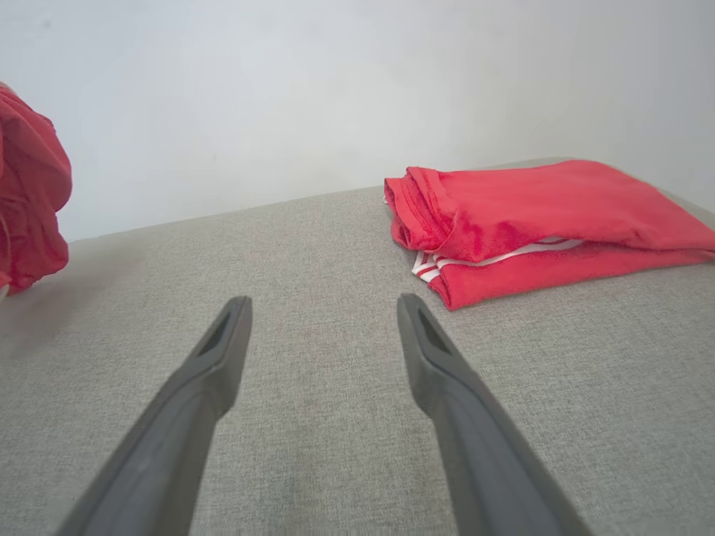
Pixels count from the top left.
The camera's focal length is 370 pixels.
Q1. Checking: how far is the spot at pixel (31, 184) from my camera right now? In centimeters, please. Digits only.
A1. 24.4

Q2. Can you tell me which is farther away, the spot at pixel (428, 89) or the spot at pixel (16, 143)?
A2. spot at pixel (428, 89)

Q3. What is the depth value of the spot at pixel (138, 50)? In centimeters, please. Digits only.
A3. 48.5

Q4. If you measured straight from the spot at pixel (428, 89) to the spot at pixel (16, 143) with a ruler, what would you get? In centimeters, please. Digits only.
A4. 48.8

Q5. The spot at pixel (363, 405) is how far from the camera? In centimeters, please. Digits only.
A5. 18.1

